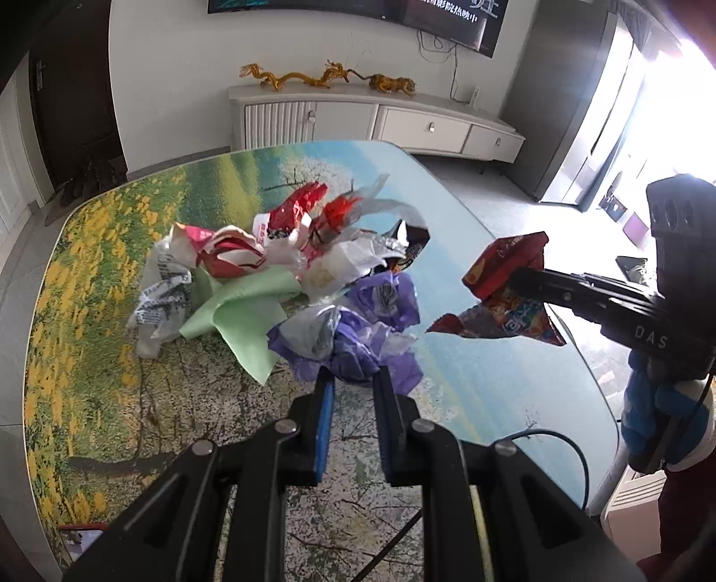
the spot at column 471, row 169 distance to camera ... 1.58 m
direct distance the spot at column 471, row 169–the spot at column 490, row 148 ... 0.22 m
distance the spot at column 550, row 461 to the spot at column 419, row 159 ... 1.67 m
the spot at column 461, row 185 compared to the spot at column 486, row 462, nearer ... The spot at column 486, row 462
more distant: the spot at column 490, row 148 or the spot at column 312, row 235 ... The spot at column 490, row 148
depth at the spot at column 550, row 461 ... 0.16 m
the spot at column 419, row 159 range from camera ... 1.48 m
